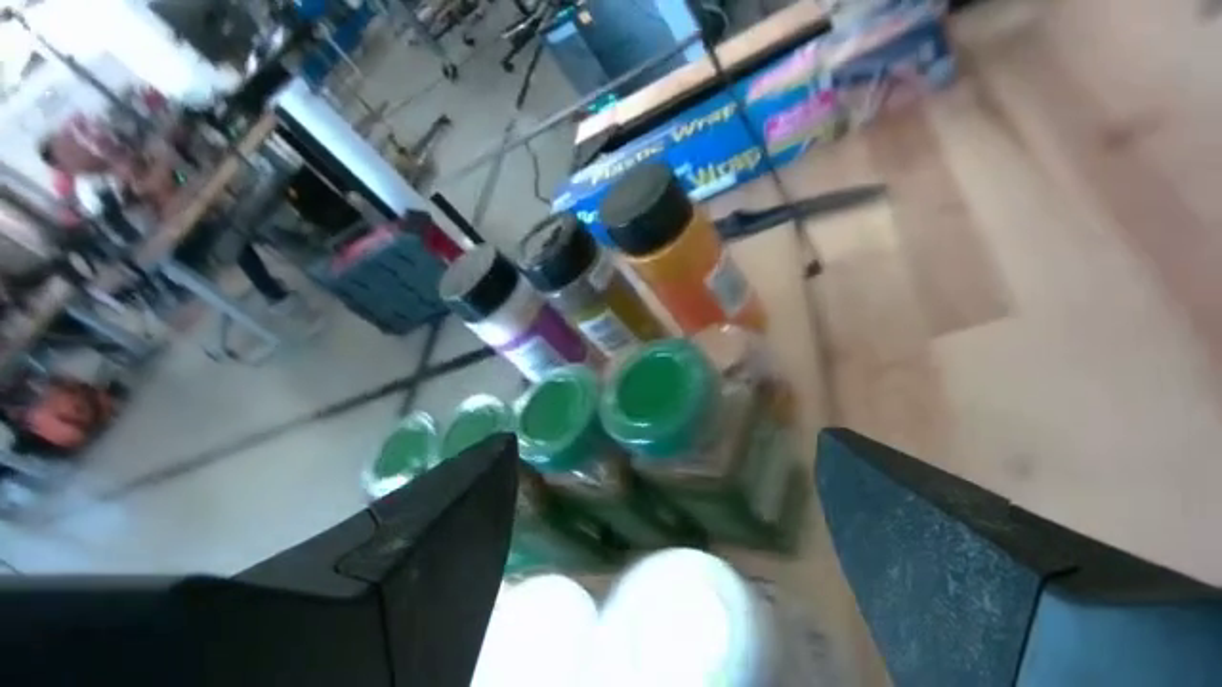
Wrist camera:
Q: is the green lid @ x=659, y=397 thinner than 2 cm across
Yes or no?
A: no
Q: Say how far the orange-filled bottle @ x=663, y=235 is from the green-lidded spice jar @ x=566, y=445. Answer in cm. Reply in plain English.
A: Around 12.2 cm.
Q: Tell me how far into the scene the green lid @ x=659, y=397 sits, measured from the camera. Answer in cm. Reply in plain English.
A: Approximately 21.5 cm.
